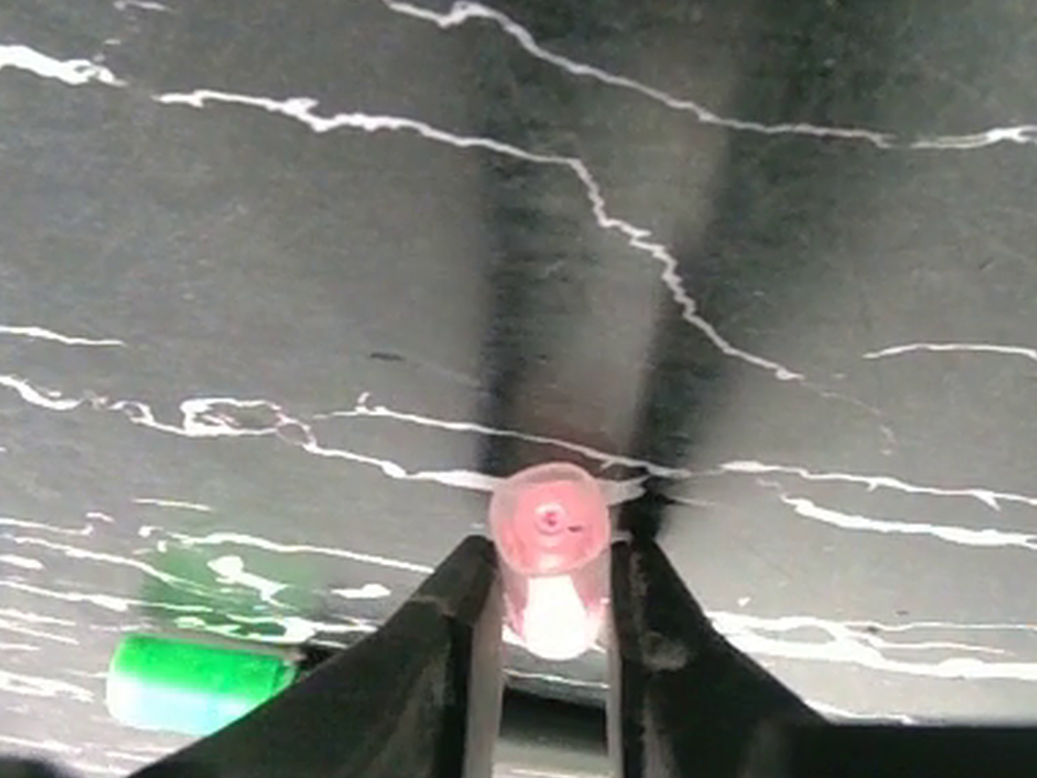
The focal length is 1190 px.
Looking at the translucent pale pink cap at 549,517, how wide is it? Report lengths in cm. roughly 1.2 cm
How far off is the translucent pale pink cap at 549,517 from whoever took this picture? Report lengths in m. Estimated at 0.131 m.
